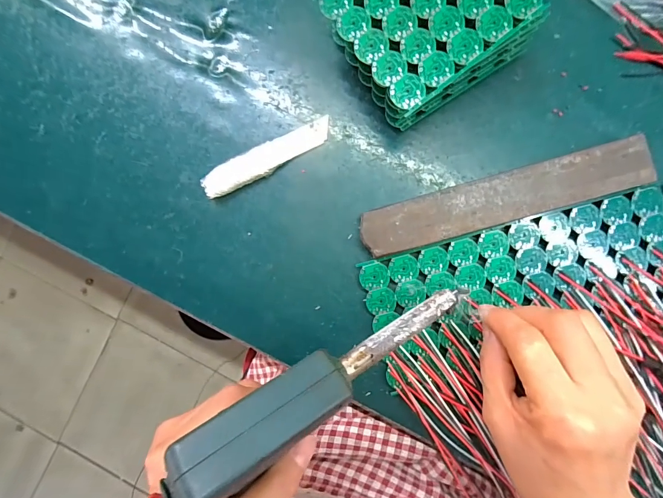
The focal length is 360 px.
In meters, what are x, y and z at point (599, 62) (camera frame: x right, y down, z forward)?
(0.197, -0.137, 0.263)

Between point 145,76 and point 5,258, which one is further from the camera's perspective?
point 5,258

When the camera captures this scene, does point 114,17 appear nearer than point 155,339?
Yes

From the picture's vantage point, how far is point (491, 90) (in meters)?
0.265

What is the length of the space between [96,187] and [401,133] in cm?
24.2

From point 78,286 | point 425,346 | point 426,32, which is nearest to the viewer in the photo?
point 426,32

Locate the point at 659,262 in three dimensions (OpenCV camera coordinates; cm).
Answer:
(22.8, 0.9, 24.9)

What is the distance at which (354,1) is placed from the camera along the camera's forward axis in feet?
0.740

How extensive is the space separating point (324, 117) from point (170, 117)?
0.121m

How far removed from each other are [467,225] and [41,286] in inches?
50.21

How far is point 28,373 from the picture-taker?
1149 millimetres

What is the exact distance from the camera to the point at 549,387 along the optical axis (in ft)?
0.590

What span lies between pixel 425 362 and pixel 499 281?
0.256ft

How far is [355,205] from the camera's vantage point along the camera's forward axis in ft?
0.881

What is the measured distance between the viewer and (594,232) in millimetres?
252

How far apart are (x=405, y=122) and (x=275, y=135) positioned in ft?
0.320

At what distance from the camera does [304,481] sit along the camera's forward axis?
299 millimetres

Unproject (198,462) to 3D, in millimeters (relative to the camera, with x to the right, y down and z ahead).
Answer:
(-53, 86, 143)

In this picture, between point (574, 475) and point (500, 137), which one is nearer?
point (574, 475)

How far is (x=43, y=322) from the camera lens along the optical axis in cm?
113.4

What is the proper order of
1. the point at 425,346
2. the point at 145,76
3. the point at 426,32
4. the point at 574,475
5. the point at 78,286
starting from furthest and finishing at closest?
the point at 78,286 → the point at 145,76 → the point at 425,346 → the point at 426,32 → the point at 574,475

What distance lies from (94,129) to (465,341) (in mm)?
328

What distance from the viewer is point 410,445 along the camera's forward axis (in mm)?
297
